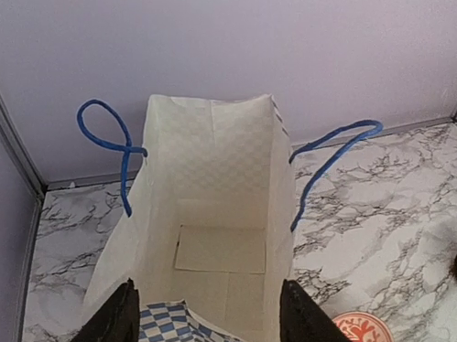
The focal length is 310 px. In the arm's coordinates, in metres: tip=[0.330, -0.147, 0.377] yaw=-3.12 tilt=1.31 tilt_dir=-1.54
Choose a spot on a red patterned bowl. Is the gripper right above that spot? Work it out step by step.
Red patterned bowl: pixel (362, 327)
Going straight down, the gripper lands: below the picture
Gap right in the picture ≈ 0.200 m
Gap up in the picture ≈ 0.054 m
Picture right, in the arm's axes = (cos(yaw), sin(yaw)) = (cos(-3.12), sin(-3.12)) = (-1.000, -0.022)
Picture up, in the arm's axes = (-sin(yaw), cos(yaw)) = (0.022, -1.000)
Move = gap right × picture right + gap up × picture up = 0.200 × (-1.000, -0.022) + 0.054 × (0.022, -1.000) = (-0.199, -0.058) m
New position = tip + move = (0.330, -0.147) + (-0.199, -0.058) = (0.131, -0.205) m
Length of the move = √((-0.199)² + (-0.058)²) = 0.207 m
Lined up (within 0.02 m)? 0.207 ≥ 0.02, so no
